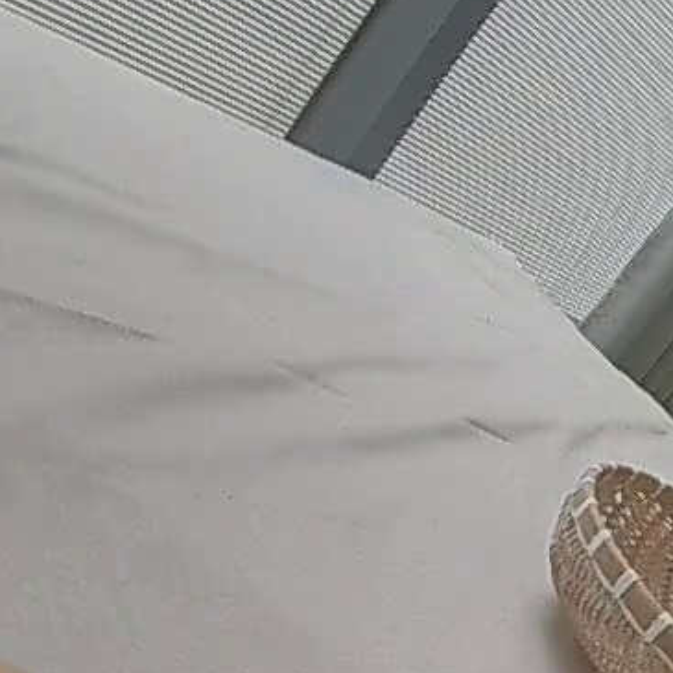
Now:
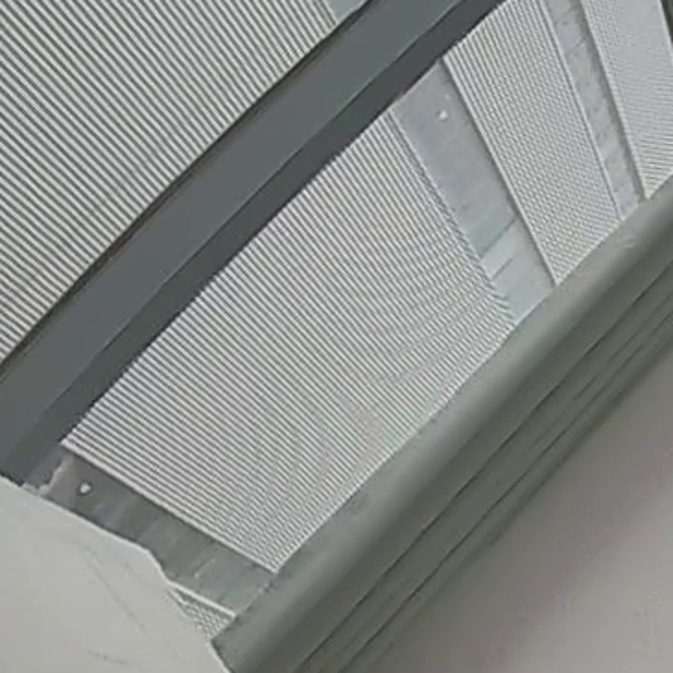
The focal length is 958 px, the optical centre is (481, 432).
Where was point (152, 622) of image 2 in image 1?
[520, 300]
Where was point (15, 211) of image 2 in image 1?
out of view
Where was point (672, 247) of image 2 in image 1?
out of view
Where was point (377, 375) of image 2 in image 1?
out of view
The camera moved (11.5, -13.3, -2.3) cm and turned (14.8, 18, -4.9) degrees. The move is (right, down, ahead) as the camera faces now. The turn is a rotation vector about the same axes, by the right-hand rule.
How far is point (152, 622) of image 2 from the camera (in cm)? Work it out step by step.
In image 1: (520, 300)
Lens distortion: too large to triangulate
Depth by eye ~ 141.6 cm
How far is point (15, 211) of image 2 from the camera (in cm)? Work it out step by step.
In image 1: out of view, so can't triangulate
Depth by eye ~ 132.8 cm
